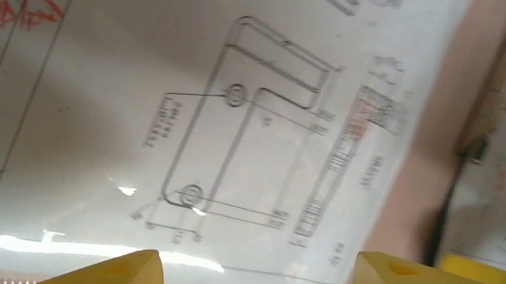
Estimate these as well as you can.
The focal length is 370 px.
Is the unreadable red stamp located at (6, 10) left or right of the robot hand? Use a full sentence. Aligning the TCP with the unreadable red stamp located at (6, 10) requires a shift to the left.
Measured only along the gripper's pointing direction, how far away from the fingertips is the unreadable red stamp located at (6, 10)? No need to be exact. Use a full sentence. In the gripper's forward direction, the gap from the tips to the unreadable red stamp located at (6, 10) measures 3 centimetres.
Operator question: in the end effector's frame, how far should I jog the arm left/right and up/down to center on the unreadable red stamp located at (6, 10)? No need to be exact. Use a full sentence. The alignment correction needed for the unreadable red stamp located at (6, 10) in the gripper's own frame is 7 centimetres left and 6 centimetres up.
